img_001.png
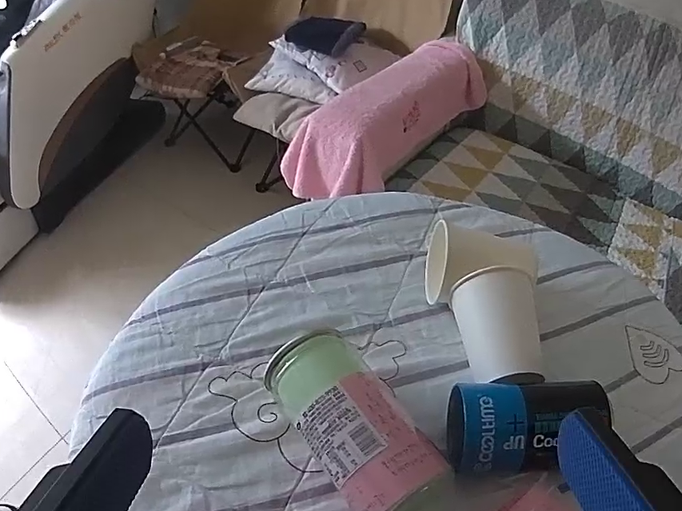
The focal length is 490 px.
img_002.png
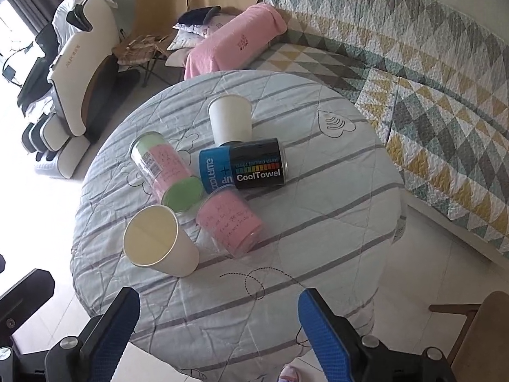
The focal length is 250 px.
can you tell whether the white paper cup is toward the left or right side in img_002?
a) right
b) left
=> b)
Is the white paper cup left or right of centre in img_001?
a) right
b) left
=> a)
